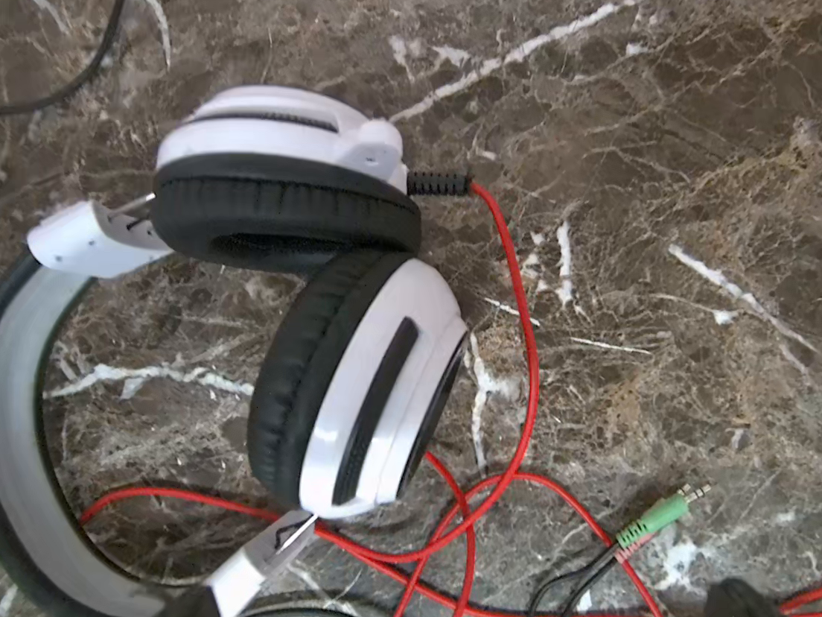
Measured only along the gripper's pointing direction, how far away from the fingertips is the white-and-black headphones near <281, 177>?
approx. 10.3 cm
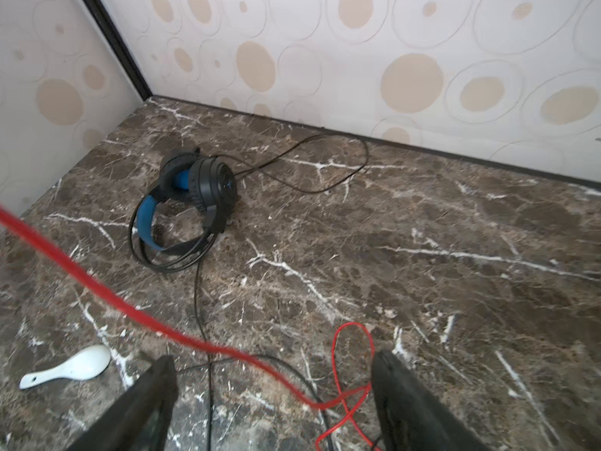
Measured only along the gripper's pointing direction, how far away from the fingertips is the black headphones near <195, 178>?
approx. 35.4 cm
